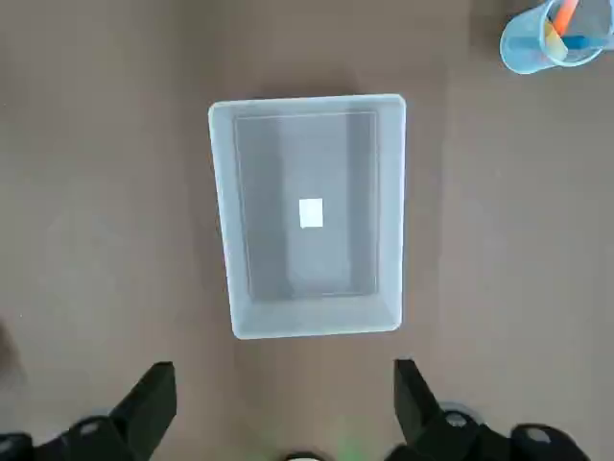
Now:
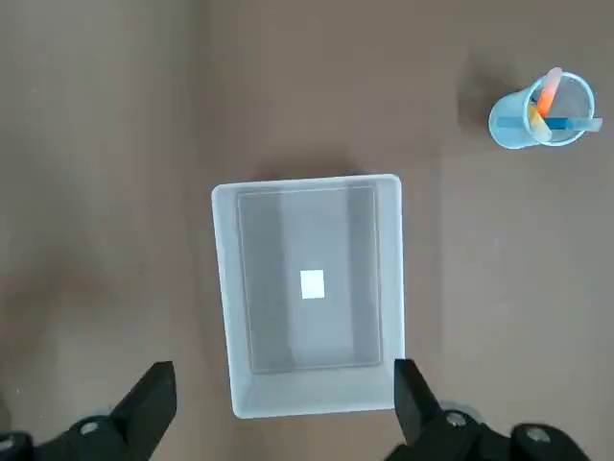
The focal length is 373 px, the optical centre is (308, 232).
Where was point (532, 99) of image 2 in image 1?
[549, 16]
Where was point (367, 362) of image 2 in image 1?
[364, 291]
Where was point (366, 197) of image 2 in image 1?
[367, 123]
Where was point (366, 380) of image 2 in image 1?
[362, 306]
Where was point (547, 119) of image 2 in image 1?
[564, 37]
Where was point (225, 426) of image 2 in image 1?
[225, 349]
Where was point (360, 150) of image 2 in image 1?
[363, 72]
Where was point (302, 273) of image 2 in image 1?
[301, 201]
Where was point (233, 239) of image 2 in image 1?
[231, 164]
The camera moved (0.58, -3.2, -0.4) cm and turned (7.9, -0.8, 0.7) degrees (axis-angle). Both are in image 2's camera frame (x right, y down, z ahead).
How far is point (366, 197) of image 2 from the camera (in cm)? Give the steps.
In image 1: (367, 123)
Lens distortion: small
Corrected for the turn = (367, 123) rotated by (-7.9, 0.8, -0.7) degrees = (370, 176)
Shift in y = 176 - 197 = -21 px
Pixels from centre = 176 - 232 = -56 px
Depth = (focal length × move down - pixels from centre × move ahead) / shift = (373 × (-3.2) - (-56) × (-0.4)) / (-21) = (-1193.6 - 22.4) / (-21) = -1216 / (-21) = 57.9 cm
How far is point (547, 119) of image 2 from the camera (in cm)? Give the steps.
In image 1: (564, 37)
Lens distortion: small
Corrected for the turn = (564, 37) rotated by (-7.9, 0.8, -0.7) degrees = (554, 94)
Shift in y = 94 - 119 = -25 px
Pixels from centre = 94 - 232 = -138 px
Depth = (focal length × move down - pixels from centre × move ahead) / shift = (373 × (-3.2) - (-138) × (-0.4)) / (-25) = (-1193.6 - 55.2) / (-25) = -1248.8 / (-25) = 50.0 cm
